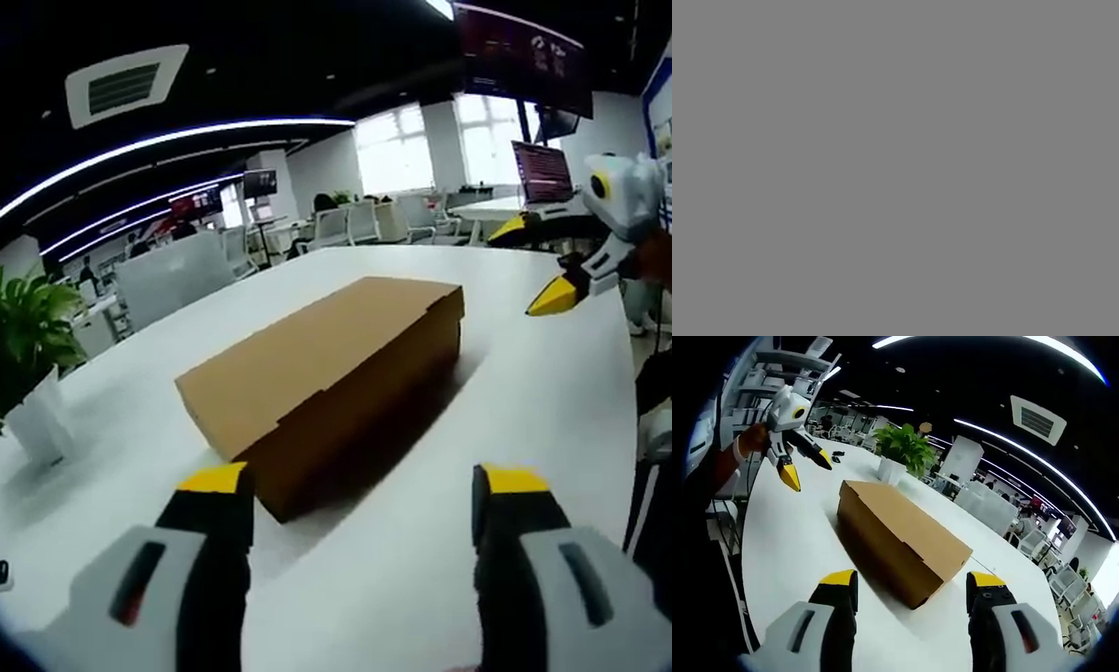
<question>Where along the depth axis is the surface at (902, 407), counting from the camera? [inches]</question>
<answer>About 182.4 inches</answer>
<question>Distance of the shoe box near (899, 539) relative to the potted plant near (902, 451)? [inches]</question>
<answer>About 22.7 inches</answer>
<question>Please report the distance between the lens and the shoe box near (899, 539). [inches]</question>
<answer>About 8.5 inches</answer>
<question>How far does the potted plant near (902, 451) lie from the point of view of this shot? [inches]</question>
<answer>About 27.4 inches</answer>
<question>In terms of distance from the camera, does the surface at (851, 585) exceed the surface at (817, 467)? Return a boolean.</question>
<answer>False</answer>
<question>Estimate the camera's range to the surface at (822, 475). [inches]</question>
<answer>About 20.2 inches</answer>
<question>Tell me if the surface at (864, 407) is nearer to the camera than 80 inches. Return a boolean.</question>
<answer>False</answer>
